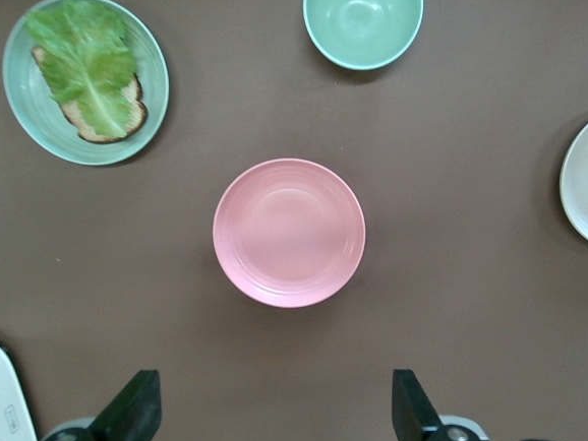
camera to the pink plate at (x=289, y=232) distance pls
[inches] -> 21 in
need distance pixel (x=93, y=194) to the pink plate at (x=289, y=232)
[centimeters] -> 27 cm
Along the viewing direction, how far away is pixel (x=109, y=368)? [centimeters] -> 57 cm
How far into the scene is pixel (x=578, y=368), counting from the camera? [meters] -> 0.56 m
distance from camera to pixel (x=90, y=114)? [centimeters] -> 48 cm
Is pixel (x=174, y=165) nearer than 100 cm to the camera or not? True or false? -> true
